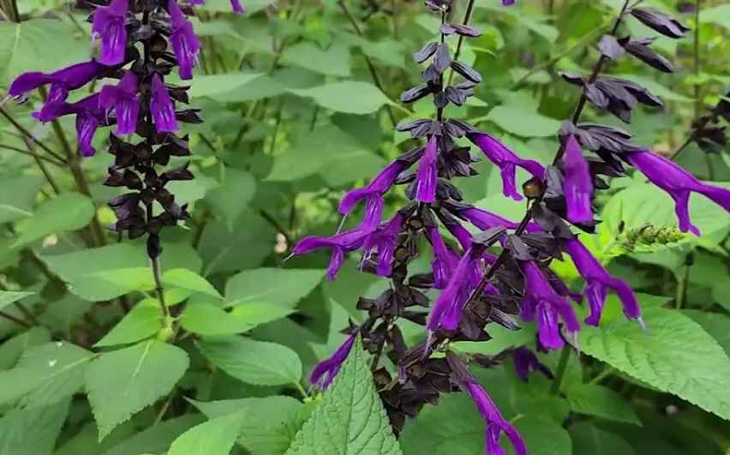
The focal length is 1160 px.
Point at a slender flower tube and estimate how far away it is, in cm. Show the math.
Location: (600, 284)
Edge pixels: (564, 240), (642, 325)
Apparent size = √((642 - 564)² + (325 - 240)²) = 115 px
Actual size ≈ 3.9 cm
Distance from the camera = focal length × actual size / apparent size = 1160 × 3.9 / 115 = 39.3 cm
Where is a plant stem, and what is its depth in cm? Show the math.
Location: (560, 370)
Edge pixels: (553, 394), (568, 344)
Apparent size = √((568 - 553)² + (394 - 344)²) = 52 px
Actual size ≈ 2.3 cm
Distance from the camera = focal length × actual size / apparent size = 1160 × 2.3 / 52 = 51.3 cm
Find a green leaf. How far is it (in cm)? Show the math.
Location: (253, 360)
Edge pixels: (197, 345), (301, 373)
Apparent size = √((301 - 197)² + (373 - 345)²) = 108 px
Actual size ≈ 4.6 cm
Distance from the camera = focal length × actual size / apparent size = 1160 × 4.6 / 108 = 49.4 cm
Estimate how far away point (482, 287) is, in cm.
40.4
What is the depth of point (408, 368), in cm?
42.9
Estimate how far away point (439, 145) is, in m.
0.42
